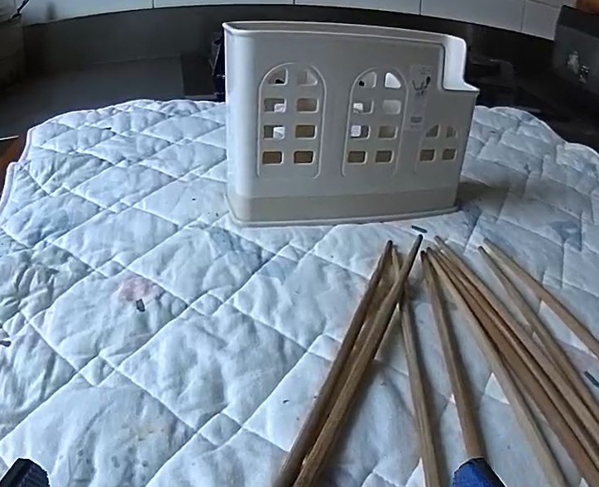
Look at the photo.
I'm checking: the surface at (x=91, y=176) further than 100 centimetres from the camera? No
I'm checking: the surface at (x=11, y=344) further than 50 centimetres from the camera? No
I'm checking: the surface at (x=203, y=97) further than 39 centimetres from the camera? Yes
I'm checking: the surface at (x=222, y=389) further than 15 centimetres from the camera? Yes
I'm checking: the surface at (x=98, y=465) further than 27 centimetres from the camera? No
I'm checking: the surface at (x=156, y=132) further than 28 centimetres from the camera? Yes
